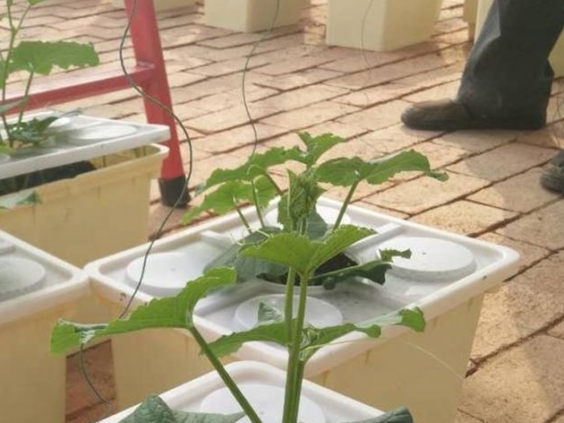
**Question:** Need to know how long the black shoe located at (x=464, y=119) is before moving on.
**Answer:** 0.26m

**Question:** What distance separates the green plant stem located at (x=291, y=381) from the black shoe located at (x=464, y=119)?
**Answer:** 1.94m

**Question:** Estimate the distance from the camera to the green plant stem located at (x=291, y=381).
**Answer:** 1.00m

